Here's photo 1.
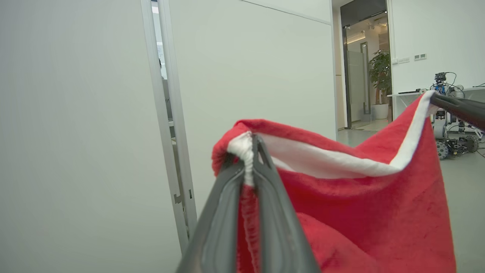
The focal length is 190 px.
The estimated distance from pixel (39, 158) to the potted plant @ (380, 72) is 462.6 centimeters.
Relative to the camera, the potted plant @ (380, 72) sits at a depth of 353.8 centimeters.
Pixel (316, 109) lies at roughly 108.6 centimeters from the camera.
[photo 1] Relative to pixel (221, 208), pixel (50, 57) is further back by 39.7 centimeters.
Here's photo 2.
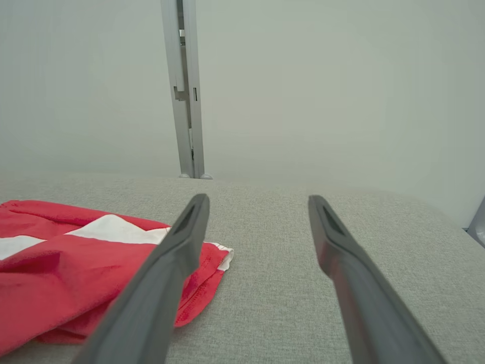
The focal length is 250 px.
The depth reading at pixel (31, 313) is 18.8 centimeters.
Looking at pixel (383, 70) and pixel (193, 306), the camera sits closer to pixel (193, 306).
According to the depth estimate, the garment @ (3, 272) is 21.6 centimeters from the camera.
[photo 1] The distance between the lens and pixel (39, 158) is 45.8 centimeters.
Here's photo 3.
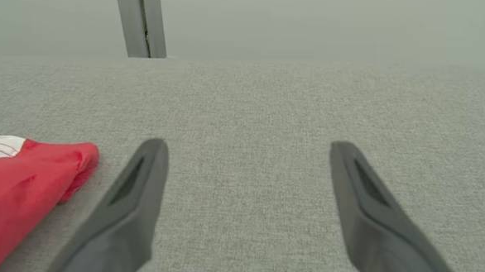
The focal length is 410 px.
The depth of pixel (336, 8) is 71.6 centimeters.
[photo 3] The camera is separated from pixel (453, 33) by 73.4 centimeters.
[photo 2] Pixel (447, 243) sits 33.3 centimeters from the camera.
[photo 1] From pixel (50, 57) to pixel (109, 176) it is 35.9 centimeters.
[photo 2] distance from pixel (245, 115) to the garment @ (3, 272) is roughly 60.2 centimeters
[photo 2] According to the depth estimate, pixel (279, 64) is 64.5 centimeters from the camera.
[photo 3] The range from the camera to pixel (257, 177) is 28.1 centimeters.
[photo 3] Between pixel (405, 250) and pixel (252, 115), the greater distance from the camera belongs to pixel (252, 115).
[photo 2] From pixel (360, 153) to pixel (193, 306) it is 66.9 centimeters.
